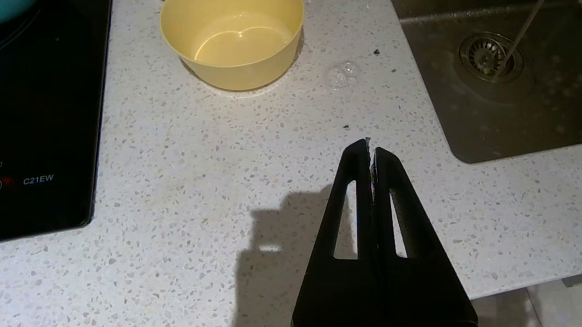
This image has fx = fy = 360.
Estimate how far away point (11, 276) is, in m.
0.250
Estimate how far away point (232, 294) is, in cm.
24.7
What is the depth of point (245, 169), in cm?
28.9
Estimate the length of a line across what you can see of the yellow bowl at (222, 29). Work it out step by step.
Physical size ≈ 12.1 cm
Opposite edges: (161, 29), (301, 29)
Size in the image = 301 − 161 = 140 px
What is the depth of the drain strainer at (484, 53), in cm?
64.2
